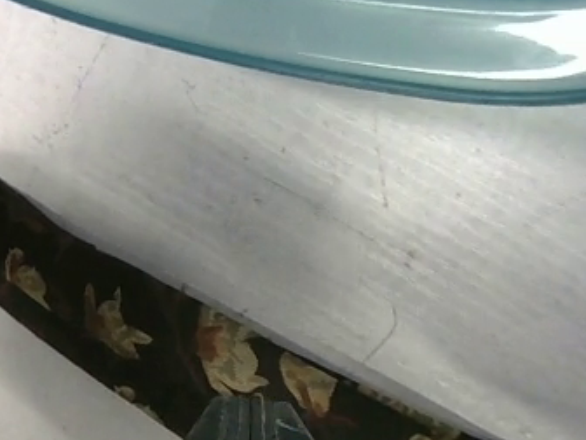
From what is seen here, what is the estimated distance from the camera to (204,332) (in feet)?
0.712

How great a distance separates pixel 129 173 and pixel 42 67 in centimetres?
5.1

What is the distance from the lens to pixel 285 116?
202 millimetres

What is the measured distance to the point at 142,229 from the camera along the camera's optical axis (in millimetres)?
231

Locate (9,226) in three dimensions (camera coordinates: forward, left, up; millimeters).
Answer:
(247, 104, -2)

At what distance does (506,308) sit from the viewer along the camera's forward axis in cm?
18.1

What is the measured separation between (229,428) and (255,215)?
0.103 meters

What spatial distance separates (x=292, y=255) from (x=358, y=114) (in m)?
0.046

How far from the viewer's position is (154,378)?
22.3cm

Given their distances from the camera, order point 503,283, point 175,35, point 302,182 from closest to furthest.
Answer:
1. point 175,35
2. point 503,283
3. point 302,182

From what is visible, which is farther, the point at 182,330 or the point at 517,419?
the point at 182,330

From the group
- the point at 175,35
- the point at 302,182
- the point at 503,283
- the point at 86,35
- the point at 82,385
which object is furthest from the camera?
the point at 82,385

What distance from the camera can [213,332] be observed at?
0.216 m

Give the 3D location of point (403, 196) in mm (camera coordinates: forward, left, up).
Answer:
(190, -30, 6)

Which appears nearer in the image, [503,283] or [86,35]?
[503,283]

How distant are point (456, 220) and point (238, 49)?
9.0cm

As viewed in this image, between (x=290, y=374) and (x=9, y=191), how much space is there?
12.9 cm

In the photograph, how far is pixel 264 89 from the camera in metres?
0.204

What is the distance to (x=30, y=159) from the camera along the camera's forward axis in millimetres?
250

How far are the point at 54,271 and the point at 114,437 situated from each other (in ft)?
0.222

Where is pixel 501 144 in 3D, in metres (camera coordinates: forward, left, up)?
(0.177, -0.052, 0.018)

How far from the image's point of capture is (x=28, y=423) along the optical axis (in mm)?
272
